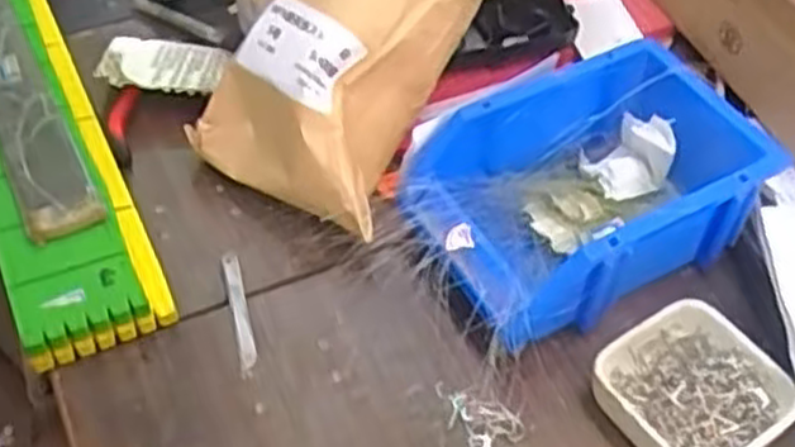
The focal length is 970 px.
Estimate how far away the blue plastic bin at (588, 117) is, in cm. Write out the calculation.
Endpoints: (457, 282), (755, 124)
Physical size ~ 19.2 cm
Size in the image = sqrt((755 - 457)**2 + (282 - 124)**2) = 337 px
Depth = focal length * physical size / size in the image = 970 * 19.2 / 337 = 55.3 cm
